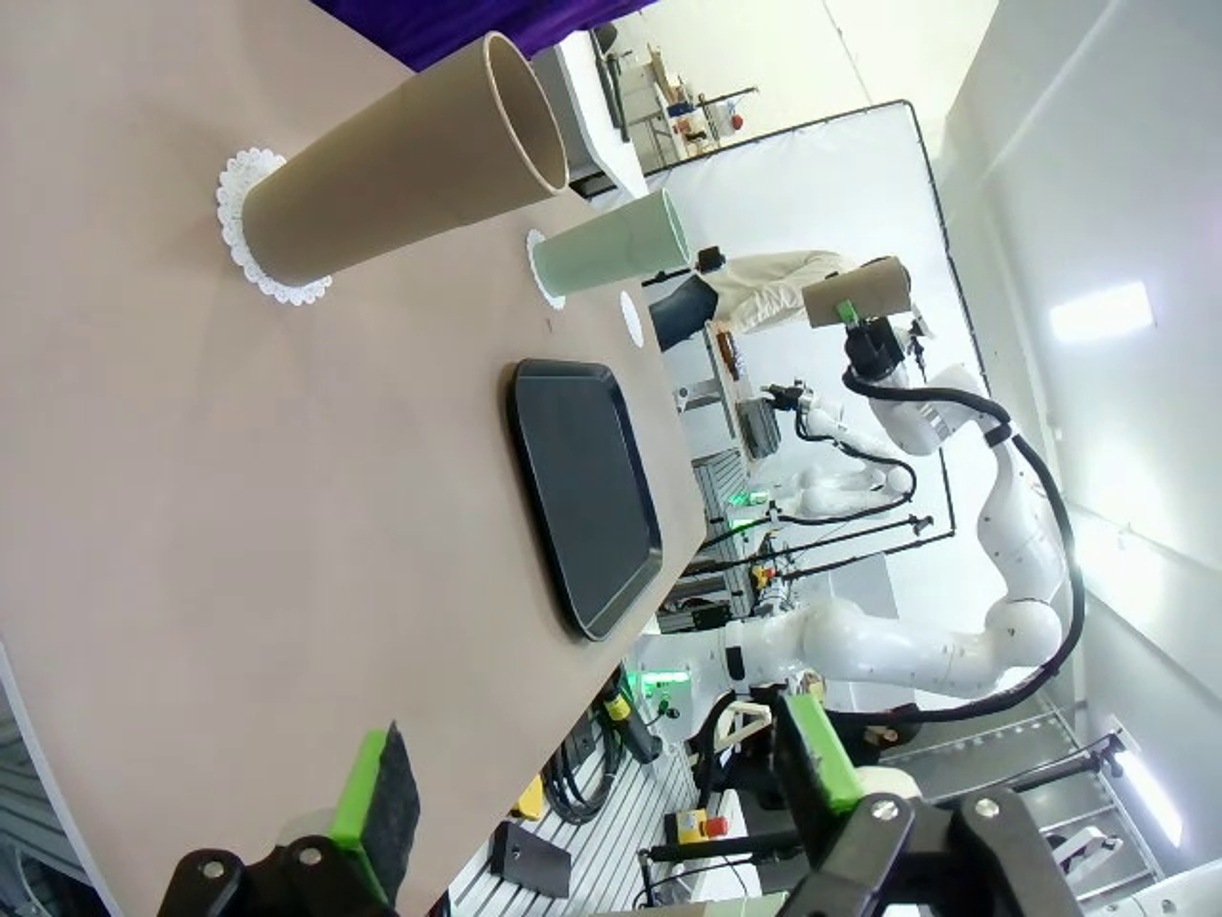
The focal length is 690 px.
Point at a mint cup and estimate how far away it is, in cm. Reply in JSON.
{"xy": [615, 247], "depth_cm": 70.0}
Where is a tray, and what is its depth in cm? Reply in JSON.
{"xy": [583, 493], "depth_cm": 70.1}
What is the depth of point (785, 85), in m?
3.687
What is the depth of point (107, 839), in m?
0.167
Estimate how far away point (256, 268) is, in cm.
31.3
